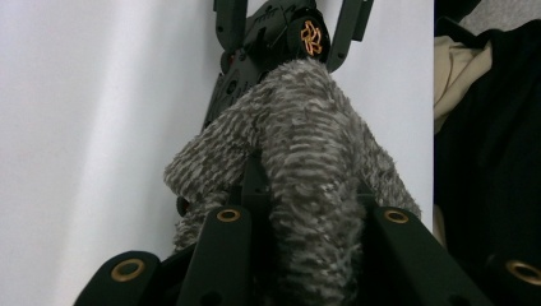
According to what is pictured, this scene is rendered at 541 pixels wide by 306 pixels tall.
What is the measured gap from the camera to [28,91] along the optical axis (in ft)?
0.59

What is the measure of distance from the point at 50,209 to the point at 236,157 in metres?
0.15

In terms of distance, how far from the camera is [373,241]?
0.07 m

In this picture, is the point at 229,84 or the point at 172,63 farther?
the point at 172,63

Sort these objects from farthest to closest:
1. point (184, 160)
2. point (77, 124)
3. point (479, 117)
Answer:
1. point (479, 117)
2. point (77, 124)
3. point (184, 160)

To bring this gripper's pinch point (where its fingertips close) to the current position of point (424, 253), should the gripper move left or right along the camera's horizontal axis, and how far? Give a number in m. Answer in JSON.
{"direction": "right", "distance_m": 0.023}

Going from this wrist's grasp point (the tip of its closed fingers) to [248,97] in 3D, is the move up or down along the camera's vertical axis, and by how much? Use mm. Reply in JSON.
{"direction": "up", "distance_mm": 26}

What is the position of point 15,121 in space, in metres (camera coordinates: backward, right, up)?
(-0.178, -0.165, 0.020)

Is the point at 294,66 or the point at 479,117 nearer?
the point at 294,66

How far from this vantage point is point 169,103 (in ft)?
0.61

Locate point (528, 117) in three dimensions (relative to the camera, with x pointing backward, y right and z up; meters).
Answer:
(-0.238, 0.224, 0.031)

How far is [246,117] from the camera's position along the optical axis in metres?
0.09

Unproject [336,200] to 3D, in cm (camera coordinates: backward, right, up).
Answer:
(-6.9, 1.6, -1.2)

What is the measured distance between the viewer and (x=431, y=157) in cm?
19.3

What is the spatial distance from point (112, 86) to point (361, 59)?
6.84 inches

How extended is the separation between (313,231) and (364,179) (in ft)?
0.10

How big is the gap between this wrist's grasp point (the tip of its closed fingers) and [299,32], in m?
0.06

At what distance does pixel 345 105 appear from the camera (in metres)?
0.09

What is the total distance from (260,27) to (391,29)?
110 mm

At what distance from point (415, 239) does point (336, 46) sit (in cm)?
9.7

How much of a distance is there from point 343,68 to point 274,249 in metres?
0.16

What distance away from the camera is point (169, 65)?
18.9cm

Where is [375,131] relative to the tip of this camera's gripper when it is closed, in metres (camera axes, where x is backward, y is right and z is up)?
(-0.079, 0.064, 0.022)

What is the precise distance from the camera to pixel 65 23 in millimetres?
188

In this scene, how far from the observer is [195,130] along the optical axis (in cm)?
18.5

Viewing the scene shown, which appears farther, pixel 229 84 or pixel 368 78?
pixel 368 78

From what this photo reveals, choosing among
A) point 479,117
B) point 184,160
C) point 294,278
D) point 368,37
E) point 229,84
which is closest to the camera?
point 294,278
